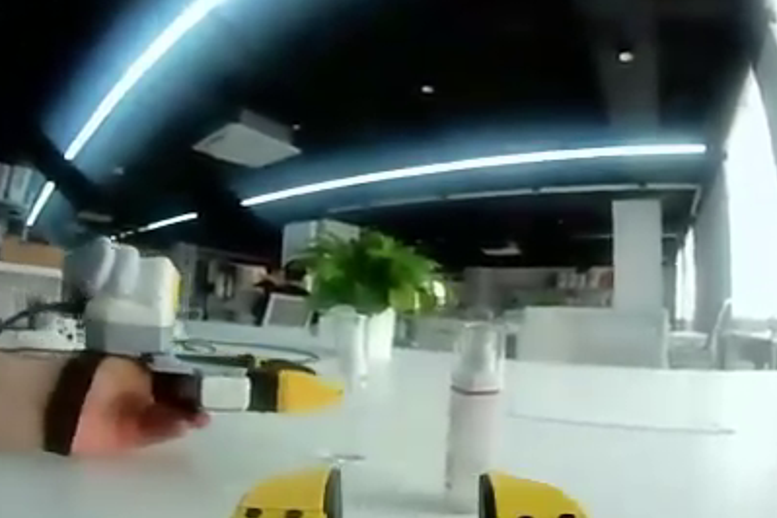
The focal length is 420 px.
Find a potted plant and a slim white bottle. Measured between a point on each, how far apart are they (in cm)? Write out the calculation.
Potted plant: at (374, 275), depth: about 93.2 cm
Slim white bottle: at (478, 351), depth: about 24.7 cm
Offset across the image: about 15.5 cm
Depth offset = 93.2 - 24.7 = 68.5 cm
Distance = sqrt(offset across the image^2 + depth offset^2) = sqrt(15.5^2 + 68.5^2) = 70.2 cm
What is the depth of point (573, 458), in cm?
32.9
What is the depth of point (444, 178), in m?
4.616
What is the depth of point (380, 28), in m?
2.449
